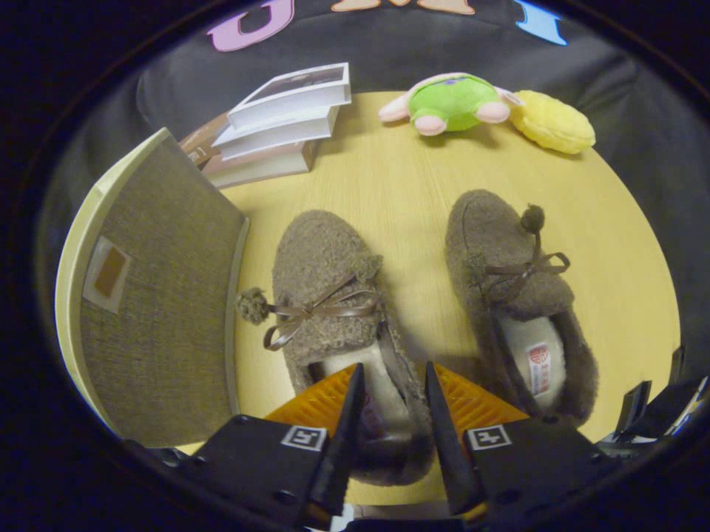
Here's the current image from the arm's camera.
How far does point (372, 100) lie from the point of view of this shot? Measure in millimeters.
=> 412 mm
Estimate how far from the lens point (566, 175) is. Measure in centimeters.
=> 25.2 cm
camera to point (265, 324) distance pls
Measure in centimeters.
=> 21.4 cm
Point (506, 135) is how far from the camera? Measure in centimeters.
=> 31.0 cm
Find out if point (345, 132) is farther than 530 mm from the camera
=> no
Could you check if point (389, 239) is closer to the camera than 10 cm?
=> no
